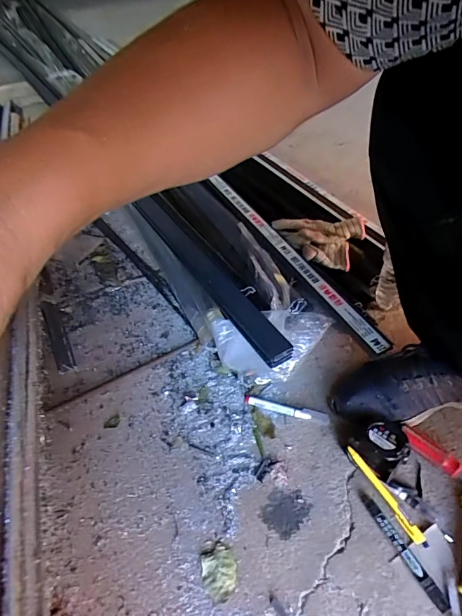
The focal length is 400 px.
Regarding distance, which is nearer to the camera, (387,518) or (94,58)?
(387,518)

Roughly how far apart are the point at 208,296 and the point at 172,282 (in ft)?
0.46

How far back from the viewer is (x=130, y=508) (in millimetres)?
538

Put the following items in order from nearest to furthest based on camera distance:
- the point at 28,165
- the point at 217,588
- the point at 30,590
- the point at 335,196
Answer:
the point at 30,590 < the point at 28,165 < the point at 217,588 < the point at 335,196

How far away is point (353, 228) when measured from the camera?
0.84 metres

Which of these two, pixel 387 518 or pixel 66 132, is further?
pixel 387 518

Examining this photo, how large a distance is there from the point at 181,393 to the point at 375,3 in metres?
0.57

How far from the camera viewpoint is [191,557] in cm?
48.9

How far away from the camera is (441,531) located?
486mm

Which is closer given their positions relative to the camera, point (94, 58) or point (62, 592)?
point (62, 592)

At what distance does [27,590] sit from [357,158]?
109.4 cm

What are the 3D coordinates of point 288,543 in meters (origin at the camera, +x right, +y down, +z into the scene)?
(0.071, 0.288, 0.493)

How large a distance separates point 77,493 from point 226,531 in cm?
21.3

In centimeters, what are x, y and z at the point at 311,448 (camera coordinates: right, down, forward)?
(11.6, 20.1, 57.8)

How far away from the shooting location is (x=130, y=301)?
32.66 inches

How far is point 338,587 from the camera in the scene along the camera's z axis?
0.46 metres

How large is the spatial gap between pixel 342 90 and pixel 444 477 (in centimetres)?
50.1

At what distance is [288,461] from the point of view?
0.57 metres

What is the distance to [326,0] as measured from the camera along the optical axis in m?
0.21

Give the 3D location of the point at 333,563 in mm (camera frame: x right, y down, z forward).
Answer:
(120, 300, 472)

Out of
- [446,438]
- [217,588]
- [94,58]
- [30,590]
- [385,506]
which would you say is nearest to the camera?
[30,590]

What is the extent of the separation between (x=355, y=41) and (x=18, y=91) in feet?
6.06

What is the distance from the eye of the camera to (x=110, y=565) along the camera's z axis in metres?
0.49
